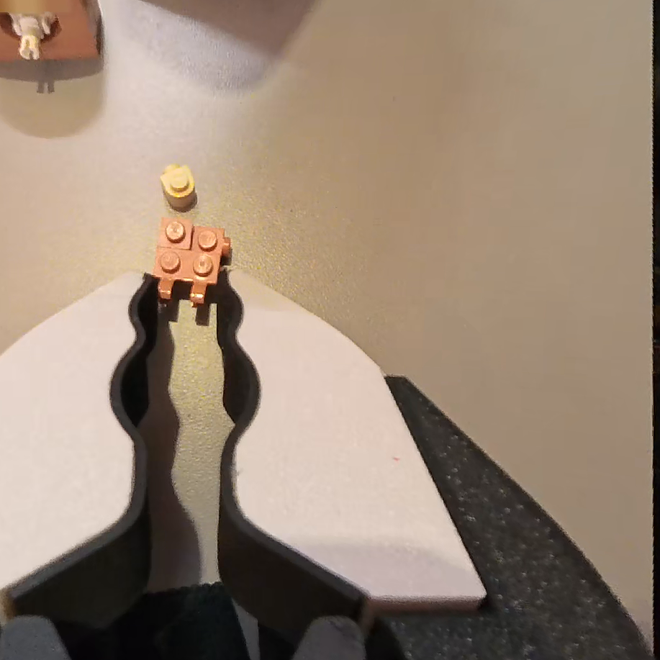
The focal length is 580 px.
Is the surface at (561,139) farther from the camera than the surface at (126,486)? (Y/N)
Y.
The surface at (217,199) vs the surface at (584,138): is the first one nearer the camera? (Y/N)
Y.
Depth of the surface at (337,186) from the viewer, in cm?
Around 16.1 cm.
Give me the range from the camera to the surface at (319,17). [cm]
Around 17.3 cm.
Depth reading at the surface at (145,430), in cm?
Around 13.6 cm.
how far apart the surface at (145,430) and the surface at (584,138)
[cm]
Around 14.0 cm.
